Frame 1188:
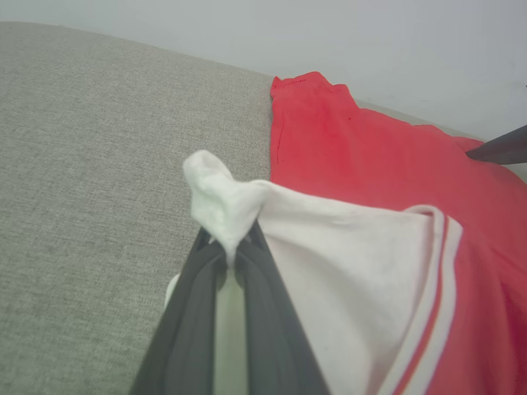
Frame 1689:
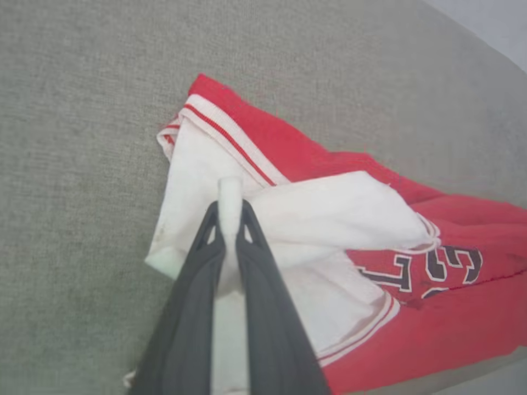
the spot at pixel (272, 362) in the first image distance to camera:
6 cm
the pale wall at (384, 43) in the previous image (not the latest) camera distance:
50 cm
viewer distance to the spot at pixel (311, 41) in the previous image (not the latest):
50 cm
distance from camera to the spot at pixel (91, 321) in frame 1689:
13 cm
